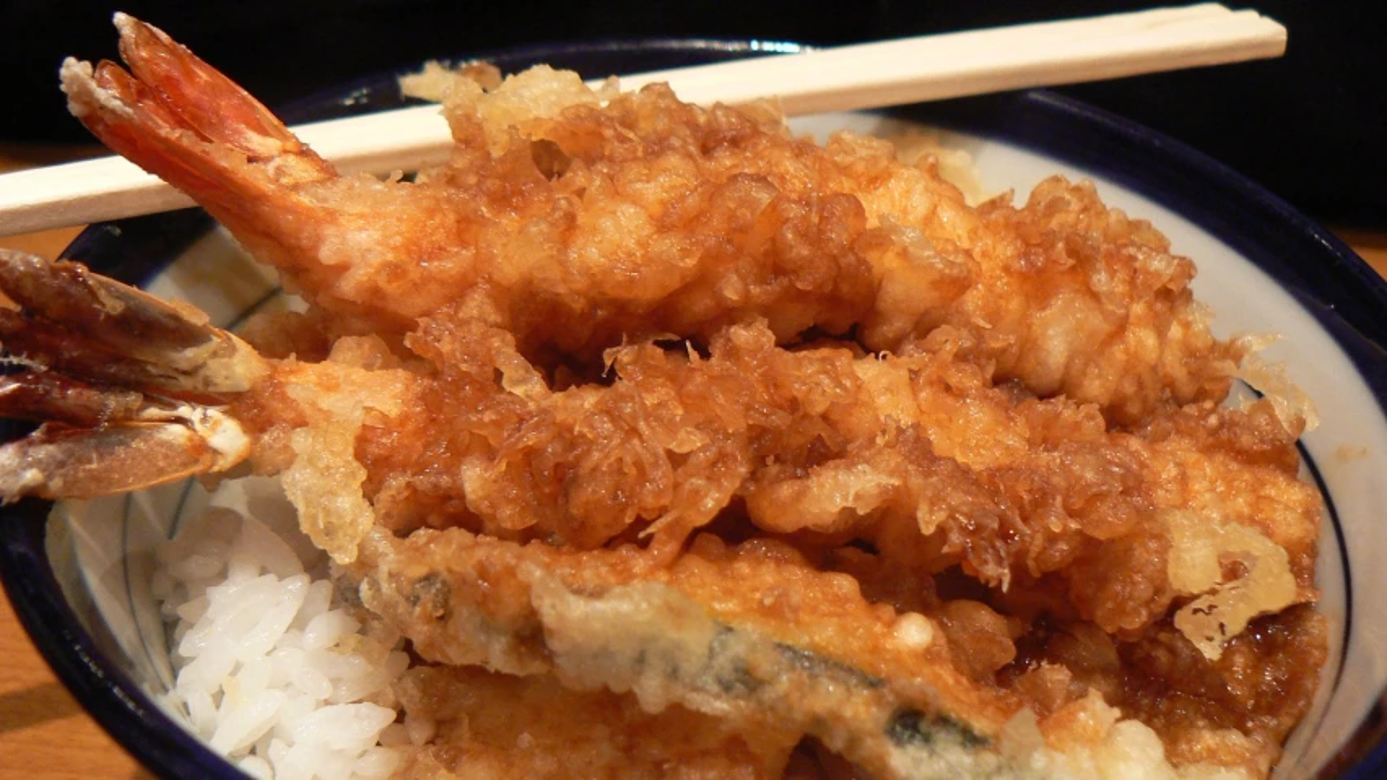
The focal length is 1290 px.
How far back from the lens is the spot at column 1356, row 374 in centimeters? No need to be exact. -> 16 cm.
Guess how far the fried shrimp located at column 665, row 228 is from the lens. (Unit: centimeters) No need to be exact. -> 14 cm.
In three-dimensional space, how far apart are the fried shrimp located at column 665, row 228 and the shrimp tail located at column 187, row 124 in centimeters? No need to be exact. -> 6 cm.
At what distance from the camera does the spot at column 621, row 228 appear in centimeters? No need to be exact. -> 14 cm.
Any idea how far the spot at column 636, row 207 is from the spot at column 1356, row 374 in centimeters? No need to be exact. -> 9 cm.
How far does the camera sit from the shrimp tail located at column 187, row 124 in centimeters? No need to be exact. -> 15 cm.
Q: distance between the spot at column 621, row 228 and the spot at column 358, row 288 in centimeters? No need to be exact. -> 3 cm.
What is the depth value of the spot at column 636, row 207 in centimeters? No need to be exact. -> 15 cm.
